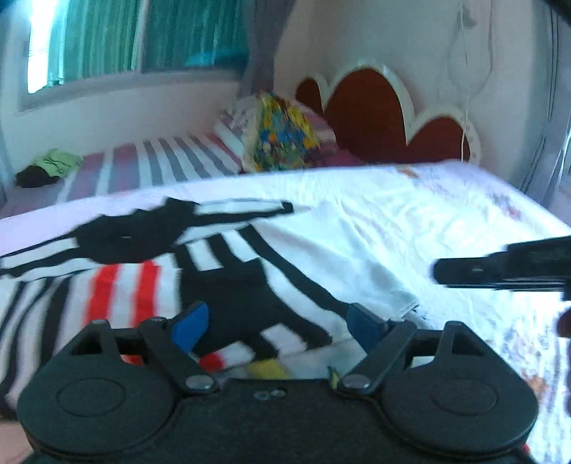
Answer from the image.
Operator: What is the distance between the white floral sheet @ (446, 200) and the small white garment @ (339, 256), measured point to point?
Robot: It comes to 37.1 cm.
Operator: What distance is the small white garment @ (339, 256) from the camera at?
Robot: The depth is 25.3 cm.
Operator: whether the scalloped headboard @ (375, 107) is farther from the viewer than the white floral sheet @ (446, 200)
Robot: yes
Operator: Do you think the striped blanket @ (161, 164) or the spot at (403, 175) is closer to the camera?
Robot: Closer: the spot at (403, 175)
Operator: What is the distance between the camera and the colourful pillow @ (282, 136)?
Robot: Roughly 117.9 cm from the viewpoint.
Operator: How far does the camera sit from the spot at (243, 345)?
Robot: Maybe 16.3 cm.
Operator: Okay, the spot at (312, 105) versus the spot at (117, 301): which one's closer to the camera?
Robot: Looks like the spot at (117, 301).
